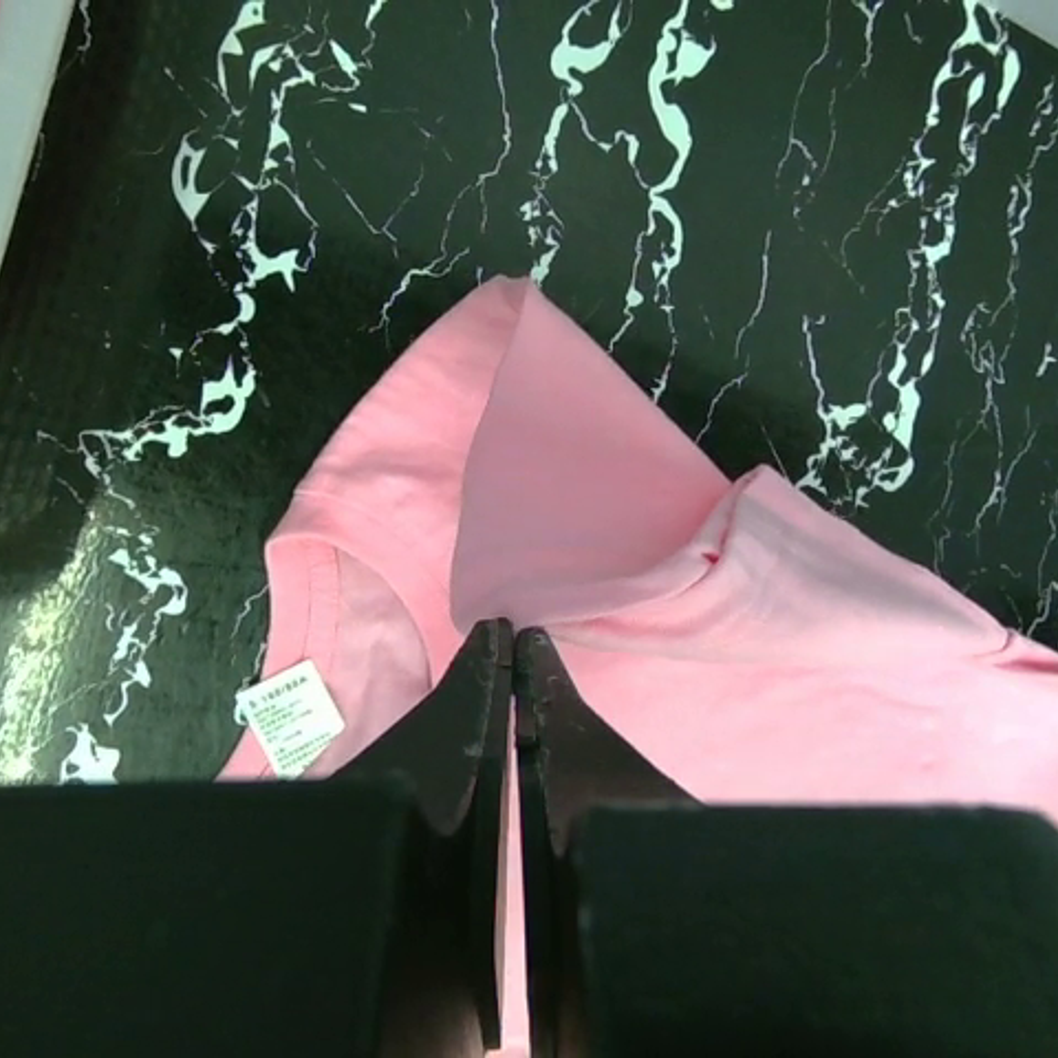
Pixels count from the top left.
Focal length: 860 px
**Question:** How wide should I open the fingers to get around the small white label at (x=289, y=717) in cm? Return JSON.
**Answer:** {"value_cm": 3.1}

